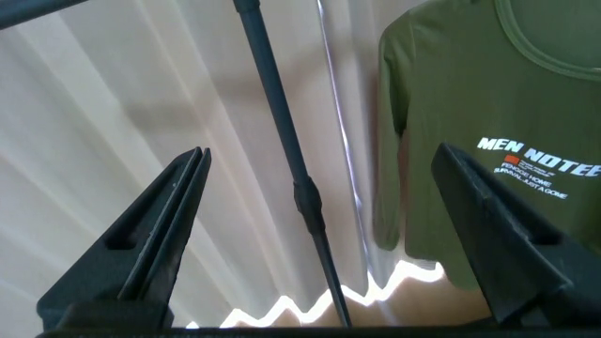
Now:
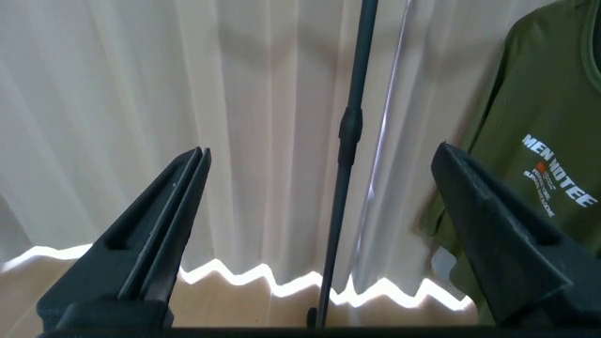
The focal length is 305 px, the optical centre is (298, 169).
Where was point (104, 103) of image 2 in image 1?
[46, 223]
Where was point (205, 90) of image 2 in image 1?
[144, 173]
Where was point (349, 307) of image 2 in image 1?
[379, 303]
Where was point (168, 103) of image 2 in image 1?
[113, 199]
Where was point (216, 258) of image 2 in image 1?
[235, 308]
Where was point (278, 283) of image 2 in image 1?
[303, 310]
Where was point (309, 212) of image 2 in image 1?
[304, 239]
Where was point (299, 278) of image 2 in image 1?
[321, 296]
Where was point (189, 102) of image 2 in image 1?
[134, 190]
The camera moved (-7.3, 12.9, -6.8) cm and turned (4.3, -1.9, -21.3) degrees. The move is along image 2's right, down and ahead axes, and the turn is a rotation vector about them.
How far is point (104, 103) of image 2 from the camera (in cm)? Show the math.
Same point in image 1: (46, 223)
Lens distortion: small
With the camera's turn undone = (46, 223) rotated by (-4.3, 1.9, 21.3) degrees = (55, 153)
Shift in y = 153 - 103 = 50 px
Pixels from centre = 153 - 169 = -16 px
Depth = (focal length * move down - pixels from centre * move ahead) / shift = (305 * 12.9 - (-16) * (-6.8)) / 50 = (3934.5 - 108.8) / 50 = 3825.7 / 50 = 76.5 cm
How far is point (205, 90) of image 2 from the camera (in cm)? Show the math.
Same point in image 1: (144, 173)
Lens distortion: small
With the camera's turn undone = (144, 173) rotated by (-4.3, 1.9, 21.3) degrees = (161, 142)
Shift in y = 142 - 90 = 52 px
Pixels from centre = 142 - 169 = -27 px
Depth = (focal length * move down - pixels from centre * move ahead) / shift = (305 * 12.9 - (-27) * (-6.8)) / 52 = (3934.5 - 183.6) / 52 = 3750.9 / 52 = 72.1 cm
